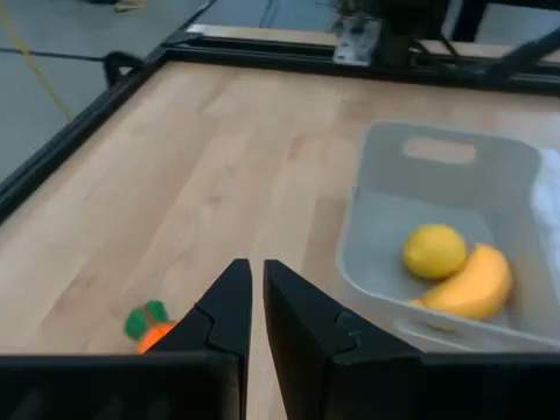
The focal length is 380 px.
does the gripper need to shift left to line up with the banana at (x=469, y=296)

No

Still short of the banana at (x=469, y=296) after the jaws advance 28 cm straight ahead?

No

